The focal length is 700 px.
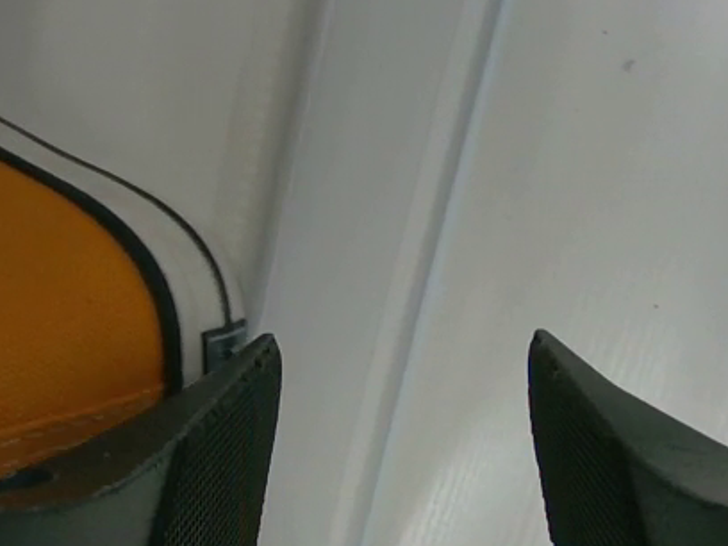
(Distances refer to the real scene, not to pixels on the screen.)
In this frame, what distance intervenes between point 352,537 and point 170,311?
22.3cm

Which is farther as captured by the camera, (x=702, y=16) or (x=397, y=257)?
(x=397, y=257)

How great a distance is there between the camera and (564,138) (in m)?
0.28

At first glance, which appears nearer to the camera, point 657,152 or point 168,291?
point 168,291

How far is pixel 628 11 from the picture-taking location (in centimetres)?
26.4

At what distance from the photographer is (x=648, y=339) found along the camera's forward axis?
0.28 m

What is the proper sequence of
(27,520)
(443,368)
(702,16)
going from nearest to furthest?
(27,520) → (702,16) → (443,368)

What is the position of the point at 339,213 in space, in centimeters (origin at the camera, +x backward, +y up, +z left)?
(-31.0, 2.6, 1.0)

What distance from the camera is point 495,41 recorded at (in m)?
0.28

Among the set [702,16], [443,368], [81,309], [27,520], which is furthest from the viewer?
[443,368]

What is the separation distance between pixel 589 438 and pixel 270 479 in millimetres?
264

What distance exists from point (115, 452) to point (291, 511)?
0.26 m

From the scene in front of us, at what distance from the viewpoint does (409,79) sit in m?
0.29

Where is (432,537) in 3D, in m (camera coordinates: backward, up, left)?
(-0.315, -0.119, -0.031)

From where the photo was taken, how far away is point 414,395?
310mm

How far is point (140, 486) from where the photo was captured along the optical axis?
7.7 centimetres

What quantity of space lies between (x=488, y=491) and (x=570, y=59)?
0.19m

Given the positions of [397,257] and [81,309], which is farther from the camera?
[397,257]

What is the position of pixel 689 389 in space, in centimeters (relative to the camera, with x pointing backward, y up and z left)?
(-27.3, -4.7, -13.1)

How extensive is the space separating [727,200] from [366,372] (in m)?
0.17

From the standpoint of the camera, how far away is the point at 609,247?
276 millimetres

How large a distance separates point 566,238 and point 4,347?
218mm

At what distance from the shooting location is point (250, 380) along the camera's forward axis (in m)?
0.12
